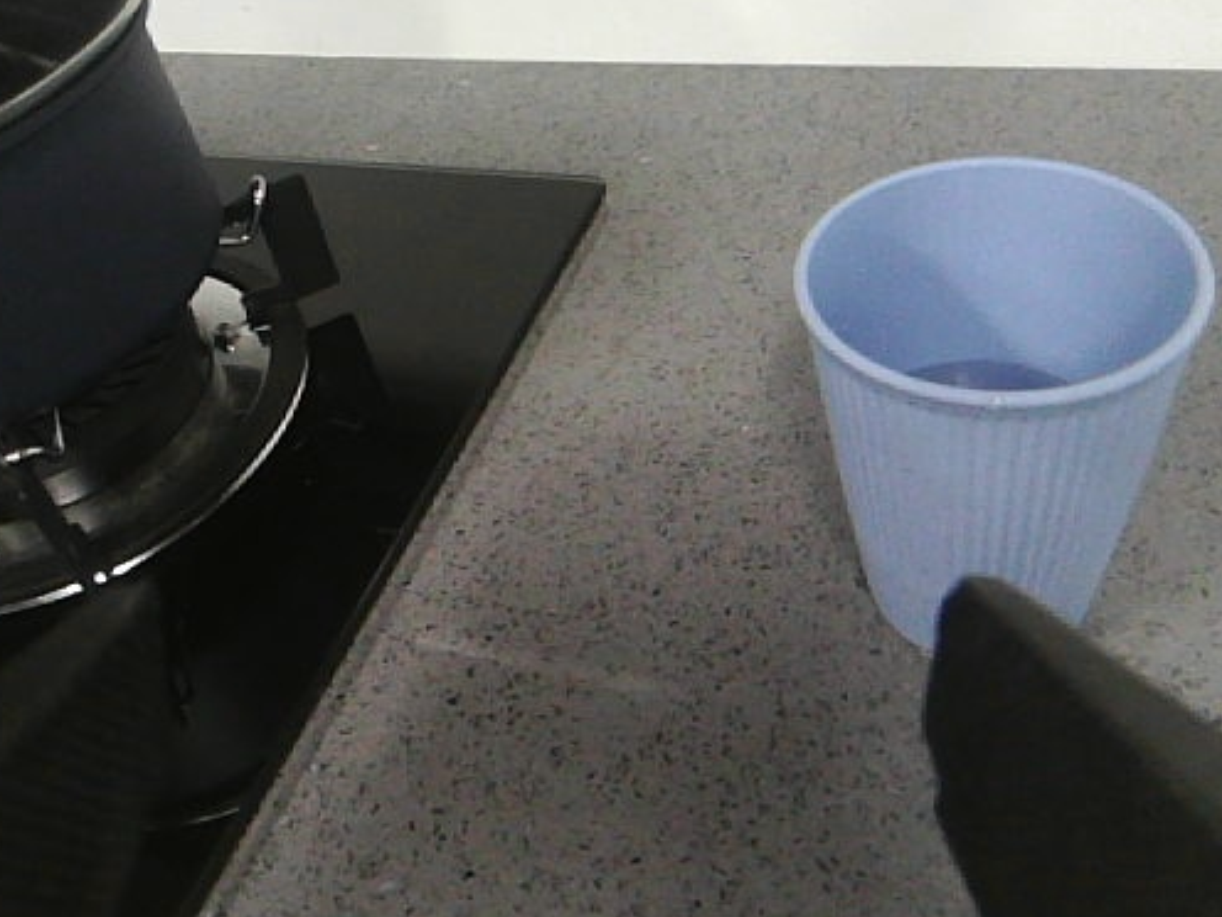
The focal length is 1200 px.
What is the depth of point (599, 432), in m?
0.393
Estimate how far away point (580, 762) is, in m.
0.306
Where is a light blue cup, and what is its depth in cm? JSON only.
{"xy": [1006, 311], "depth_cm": 30.1}
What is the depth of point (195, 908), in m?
0.294
